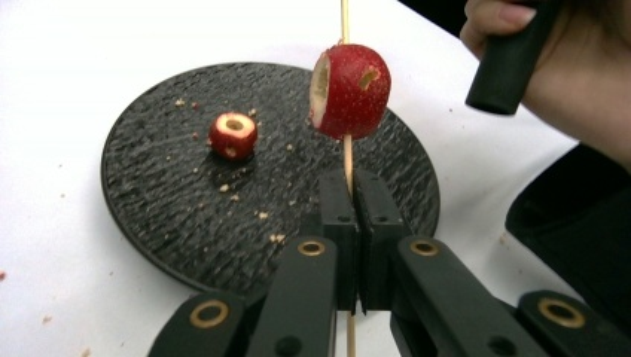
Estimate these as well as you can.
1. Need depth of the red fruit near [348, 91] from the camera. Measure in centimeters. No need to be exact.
Approximately 9 cm.
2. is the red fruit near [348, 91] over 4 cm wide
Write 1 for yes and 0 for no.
0
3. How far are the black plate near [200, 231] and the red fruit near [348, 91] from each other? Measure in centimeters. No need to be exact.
Approximately 11 cm.
